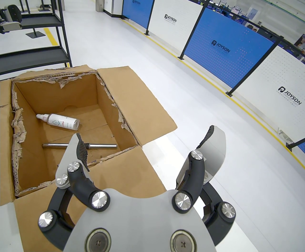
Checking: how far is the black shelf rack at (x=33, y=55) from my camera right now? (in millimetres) 1123 millimetres
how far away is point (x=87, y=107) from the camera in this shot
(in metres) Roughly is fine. 0.49 metres
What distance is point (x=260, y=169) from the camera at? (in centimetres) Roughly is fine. 133 centimetres
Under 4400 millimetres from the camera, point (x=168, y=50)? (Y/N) Y
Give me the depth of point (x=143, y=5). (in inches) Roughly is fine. 110 inches
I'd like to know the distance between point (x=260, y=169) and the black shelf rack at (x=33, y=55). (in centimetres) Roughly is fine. 290 centimetres
